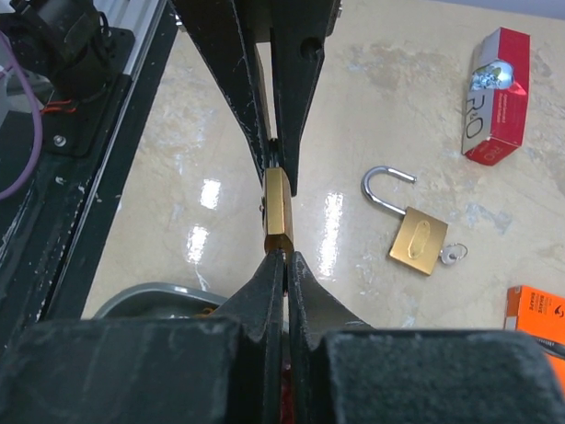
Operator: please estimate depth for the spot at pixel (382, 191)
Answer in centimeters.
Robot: 44
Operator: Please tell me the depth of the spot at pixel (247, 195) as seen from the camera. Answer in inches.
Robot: 17
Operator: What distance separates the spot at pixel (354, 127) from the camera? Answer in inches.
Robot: 18
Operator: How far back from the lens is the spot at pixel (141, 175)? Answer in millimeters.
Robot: 437
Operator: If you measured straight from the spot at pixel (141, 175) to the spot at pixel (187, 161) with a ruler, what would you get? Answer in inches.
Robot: 2
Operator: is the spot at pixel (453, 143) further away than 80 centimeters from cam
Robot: No.
